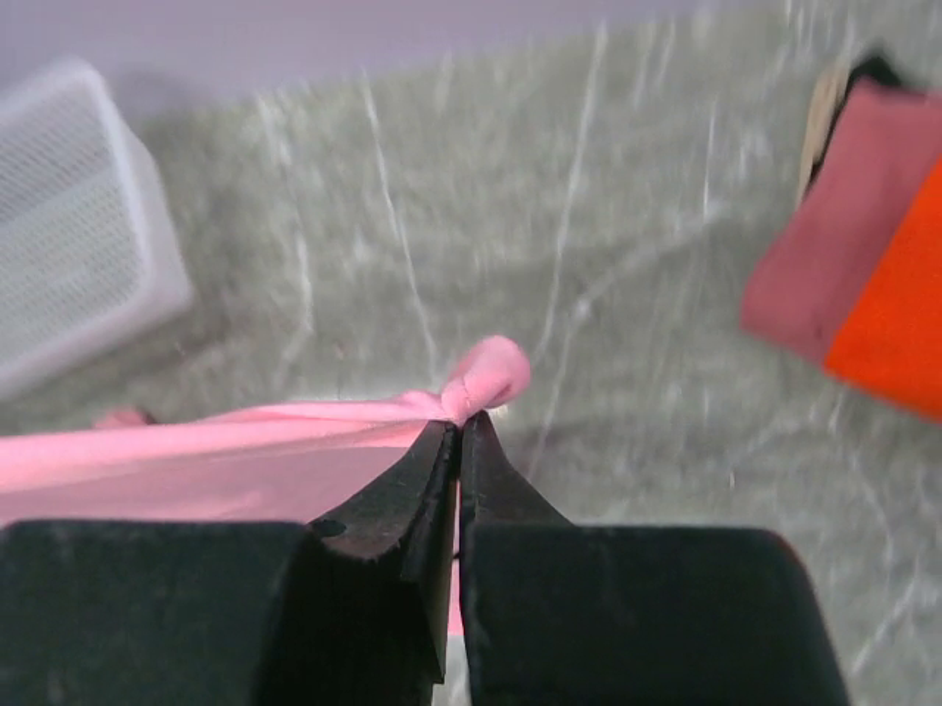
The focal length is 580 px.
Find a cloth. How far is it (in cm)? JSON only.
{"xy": [805, 286], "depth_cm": 42.0}
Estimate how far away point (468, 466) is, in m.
0.103
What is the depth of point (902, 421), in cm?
44.0
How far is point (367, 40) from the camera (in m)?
0.553
